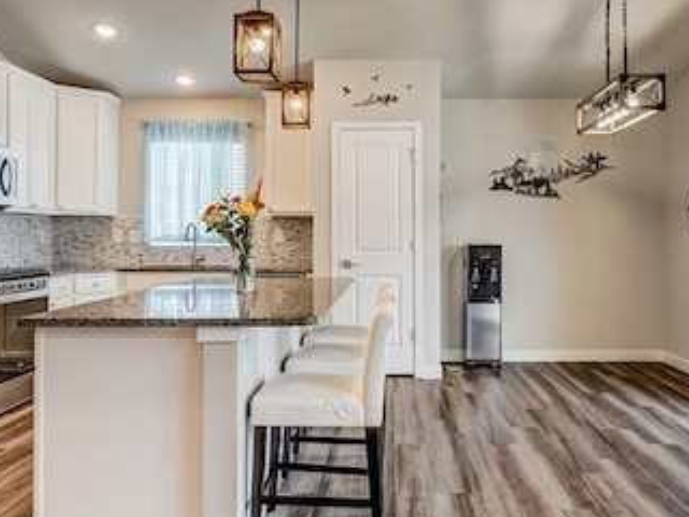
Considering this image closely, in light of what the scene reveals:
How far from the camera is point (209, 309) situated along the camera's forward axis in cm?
236

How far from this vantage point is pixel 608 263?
5.33 meters

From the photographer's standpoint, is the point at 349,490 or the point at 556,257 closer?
the point at 349,490

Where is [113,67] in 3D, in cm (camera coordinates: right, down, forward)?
(-186, -162, 548)

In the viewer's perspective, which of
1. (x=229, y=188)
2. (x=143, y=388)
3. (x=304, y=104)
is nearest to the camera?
(x=143, y=388)

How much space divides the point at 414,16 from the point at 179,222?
2.96 meters

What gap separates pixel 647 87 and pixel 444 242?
2828 millimetres

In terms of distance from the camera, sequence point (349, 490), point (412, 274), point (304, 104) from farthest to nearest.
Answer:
1. point (412, 274)
2. point (304, 104)
3. point (349, 490)

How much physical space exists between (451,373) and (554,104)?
277cm

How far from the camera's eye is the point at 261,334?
2.57 meters

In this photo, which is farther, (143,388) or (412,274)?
(412,274)

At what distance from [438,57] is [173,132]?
2.61 m

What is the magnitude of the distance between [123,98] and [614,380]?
5153mm

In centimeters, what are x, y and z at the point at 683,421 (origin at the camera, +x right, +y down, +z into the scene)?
(220, 106, 345)

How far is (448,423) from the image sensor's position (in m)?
3.75

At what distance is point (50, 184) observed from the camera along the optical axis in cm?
550

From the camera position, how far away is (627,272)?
5.29 meters

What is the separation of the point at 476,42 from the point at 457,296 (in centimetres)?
239

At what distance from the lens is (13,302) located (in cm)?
445

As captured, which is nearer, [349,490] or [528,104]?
[349,490]

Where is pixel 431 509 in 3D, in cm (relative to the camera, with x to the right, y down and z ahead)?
(40, 109, 254)

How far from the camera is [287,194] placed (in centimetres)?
538

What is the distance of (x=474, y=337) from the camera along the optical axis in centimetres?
527
